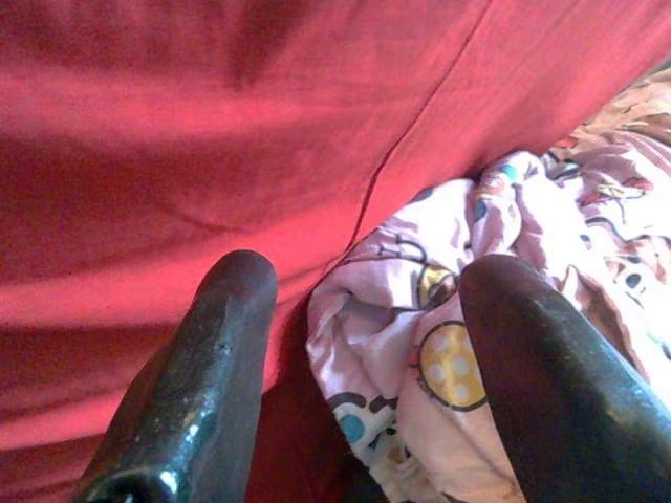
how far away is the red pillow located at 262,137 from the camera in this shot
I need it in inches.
5.3 in

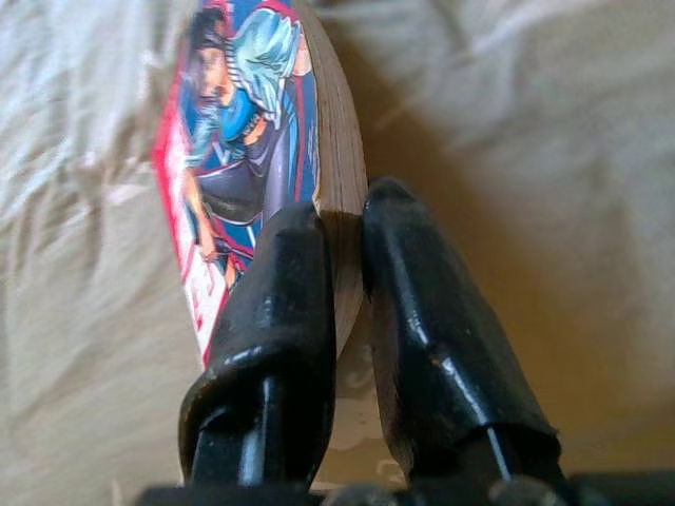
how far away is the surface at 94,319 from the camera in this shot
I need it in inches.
11.4 in

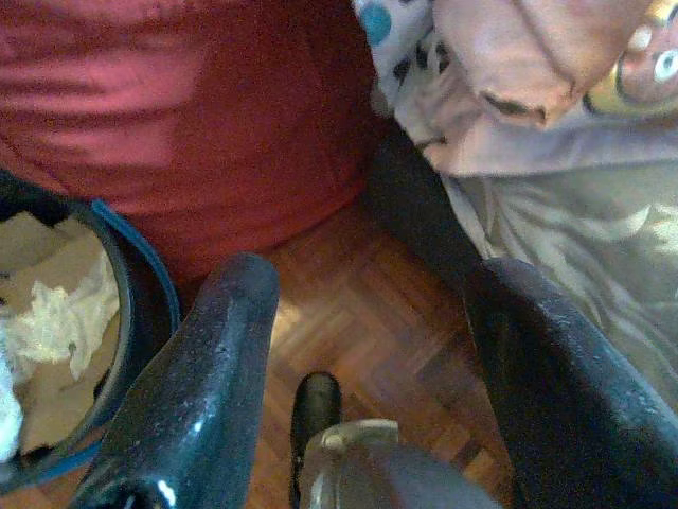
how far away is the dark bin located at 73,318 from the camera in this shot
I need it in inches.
19.6 in

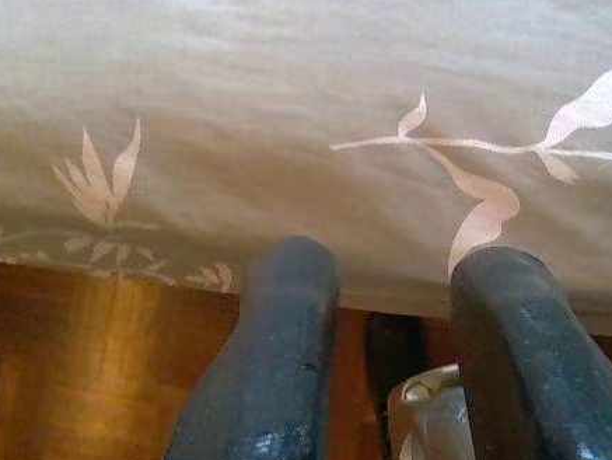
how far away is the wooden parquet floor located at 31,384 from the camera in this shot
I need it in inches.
29.8 in

